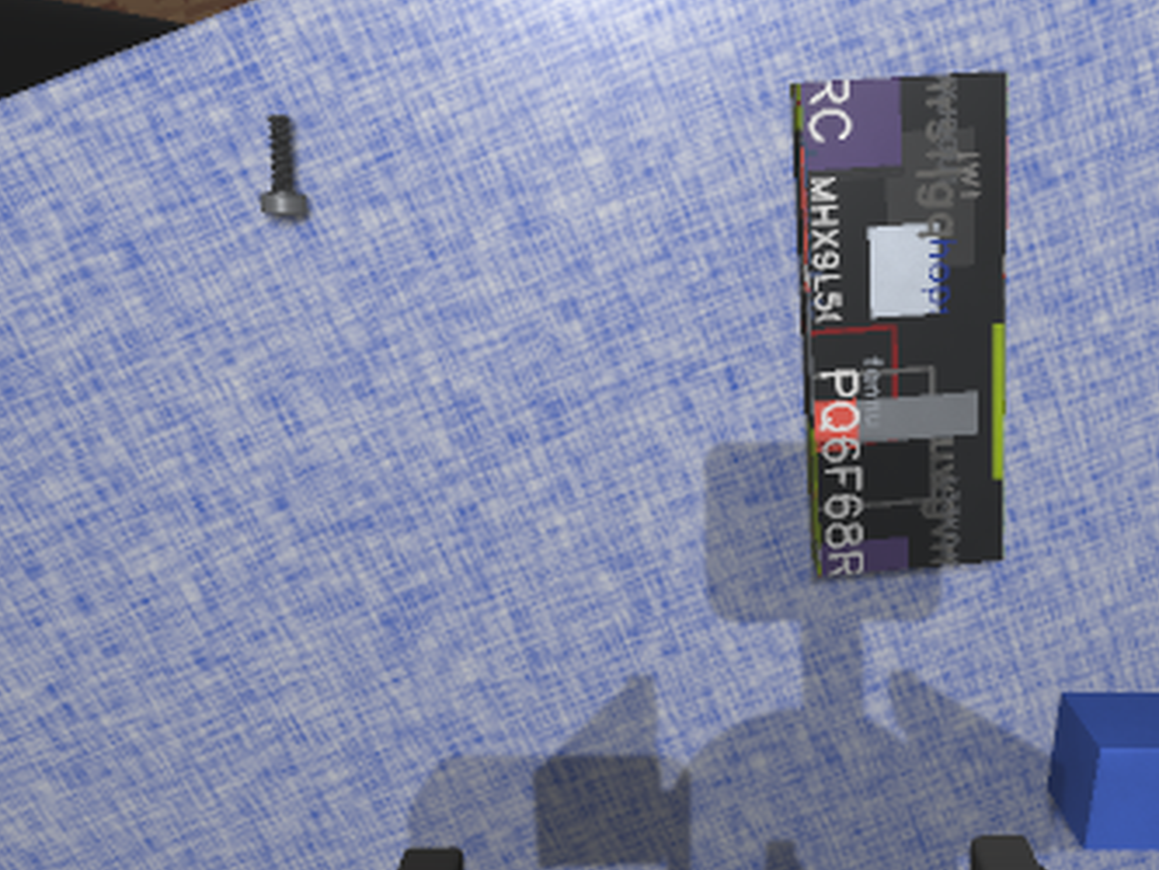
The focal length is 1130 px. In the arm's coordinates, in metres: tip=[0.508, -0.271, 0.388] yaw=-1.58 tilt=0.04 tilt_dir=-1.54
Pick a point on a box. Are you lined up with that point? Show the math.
Box: pixel (903, 318)
Where the gripper would land: (675, 384)
Gap right in the picture ≈ 0.083 m
Gap up in the picture ≈ 0.029 m
Picture right, in the arm's axes = (cos(yaw), sin(yaw)) = (cos(-1.58), sin(-1.58)) = (-0.009, -1.000)
Picture up, in the arm's axes = (-sin(yaw), cos(yaw)) = (1.000, -0.009)
Move = gap right * picture right + gap up * picture up = 0.083 * (-0.009, -1.000) + 0.029 * (1.000, -0.009) = (0.028, -0.083) m
Goal = tip + move = (0.508, -0.271) + (0.028, -0.083) = (0.536, -0.354) m
Length of the move = sqrt(0.028^2 + (-0.083)^2) = 0.088 m
Lined up (within 0.02 m)? 0.088 >= 0.02, so no
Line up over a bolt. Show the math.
Bolt: pixel (283, 172)
Where the gripper would land: (675, 384)
Gap right in the picture ≈ -0.134 m
Gap up in the picture ≈ 0.080 m
Picture right, in the arm's axes = (cos(yaw), sin(yaw)) = (cos(-1.58), sin(-1.58)) = (-0.009, -1.000)
Picture up, in the arm's axes = (-sin(yaw), cos(yaw)) = (1.000, -0.009)
Move = gap right * picture right + gap up * picture up = -0.134 * (-0.009, -1.000) + 0.080 * (1.000, -0.009) = (0.081, 0.133) m
Goal = tip + move = (0.508, -0.271) + (0.081, 0.133) = (0.589, -0.138) m
Length of the move = sqrt(0.081^2 + 0.133^2) = 0.156 m
Lined up already (within 0.02 m)? 0.156 >= 0.02, so no
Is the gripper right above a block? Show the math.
Block: pixel (1129, 774)
Where the gripper would land: (675, 384)
Gap right in the picture ≈ 0.174 m
Gap up in the picture ≈ -0.149 m
Picture right, in the arm's axes = (cos(yaw), sin(yaw)) = (cos(-1.58), sin(-1.58)) = (-0.009, -1.000)
Picture up, in the arm's axes = (-sin(yaw), cos(yaw)) = (1.000, -0.009)
Move = gap right * picture right + gap up * picture up = 0.174 * (-0.009, -1.000) + (-0.149) * (1.000, -0.009) = (-0.151, -0.173) m
Goal = tip + move = (0.508, -0.271) + (-0.151, -0.173) = (0.357, -0.444) m
Length of the move = sqrt((-0.151)^2 + (-0.173)^2) = 0.230 m
Lined up (within 0.02 m)? 0.230 >= 0.02, so no
